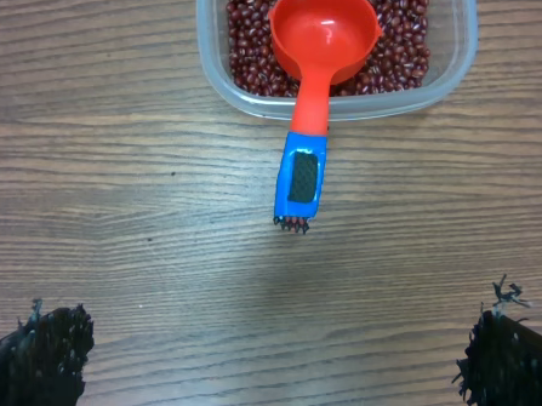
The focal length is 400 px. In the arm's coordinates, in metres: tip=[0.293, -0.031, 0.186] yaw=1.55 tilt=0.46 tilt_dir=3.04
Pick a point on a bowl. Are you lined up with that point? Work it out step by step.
Bowl: pixel (455, 61)
Where the gripper would land: (274, 240)
Offset right in the picture: about 0.104 m
Offset up in the picture: about 0.111 m
Picture right, in the arm's axes = (cos(yaw), sin(yaw)) = (cos(1.55), sin(1.55)) = (0.021, 1.000)
Picture up, in the arm's axes = (-sin(yaw), cos(yaw)) = (-1.000, 0.021)
Move = offset right * picture right + offset up * picture up = 0.104 * (0.021, 1.000) + 0.111 * (-1.000, 0.021) = (-0.109, 0.106) m
New position = tip + move = (0.293, -0.031) + (-0.109, 0.106) = (0.184, 0.075) m
Length of the move = sqrt((-0.109)^2 + 0.106^2) = 0.152 m
Lined up (within 0.02 m)? 0.152 >= 0.02, so no
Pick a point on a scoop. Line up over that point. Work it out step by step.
Scoop: pixel (326, 30)
Where the gripper would land: (274, 240)
Offset right in the picture: about 0.033 m
Offset up in the picture: about 0.142 m
Picture right, in the arm's axes = (cos(yaw), sin(yaw)) = (cos(1.55), sin(1.55)) = (0.021, 1.000)
Picture up, in the arm's axes = (-sin(yaw), cos(yaw)) = (-1.000, 0.021)
Move = offset right * picture right + offset up * picture up = 0.033 * (0.021, 1.000) + 0.142 * (-1.000, 0.021) = (-0.141, 0.036) m
New position = tip + move = (0.293, -0.031) + (-0.141, 0.036) = (0.152, 0.005) m
Length of the move = sqrt((-0.141)^2 + 0.036^2) = 0.146 m
Lined up before the move (within 0.02 m)? 0.146 >= 0.02, so no
